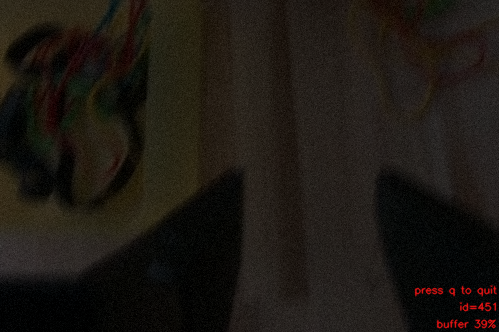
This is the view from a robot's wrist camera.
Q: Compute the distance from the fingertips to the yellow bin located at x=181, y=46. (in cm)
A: 20.8cm
